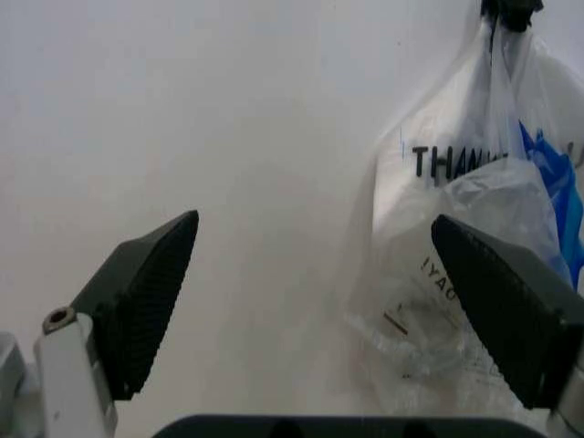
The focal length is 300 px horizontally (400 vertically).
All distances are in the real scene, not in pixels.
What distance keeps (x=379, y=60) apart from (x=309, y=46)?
0.299 ft

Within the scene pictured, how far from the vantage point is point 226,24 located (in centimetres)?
35.8

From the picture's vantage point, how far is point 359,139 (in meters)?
0.398

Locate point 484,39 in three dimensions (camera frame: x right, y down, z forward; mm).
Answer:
(240, -171, 364)

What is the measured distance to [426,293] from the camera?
38.4 cm

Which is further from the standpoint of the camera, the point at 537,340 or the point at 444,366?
the point at 444,366

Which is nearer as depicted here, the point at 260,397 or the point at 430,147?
the point at 430,147

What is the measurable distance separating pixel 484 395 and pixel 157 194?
0.501 meters

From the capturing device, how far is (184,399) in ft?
1.497

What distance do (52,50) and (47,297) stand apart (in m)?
0.245

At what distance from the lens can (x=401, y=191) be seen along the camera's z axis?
1.210 ft

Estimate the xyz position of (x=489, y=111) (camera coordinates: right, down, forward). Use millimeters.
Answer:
(256, -107, 377)

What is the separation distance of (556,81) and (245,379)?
530 mm

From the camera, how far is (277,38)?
36.6 cm

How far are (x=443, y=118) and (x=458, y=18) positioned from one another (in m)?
0.104

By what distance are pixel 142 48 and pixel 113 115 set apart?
7.2cm

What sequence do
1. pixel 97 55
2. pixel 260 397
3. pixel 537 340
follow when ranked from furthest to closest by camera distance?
pixel 260 397 > pixel 97 55 > pixel 537 340

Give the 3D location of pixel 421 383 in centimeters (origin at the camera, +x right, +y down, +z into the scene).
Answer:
(17.9, 16.4, 40.3)

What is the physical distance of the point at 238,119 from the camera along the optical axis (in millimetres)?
381

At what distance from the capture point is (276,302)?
43.6cm

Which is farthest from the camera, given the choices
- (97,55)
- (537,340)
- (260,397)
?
(260,397)

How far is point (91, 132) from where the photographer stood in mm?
370
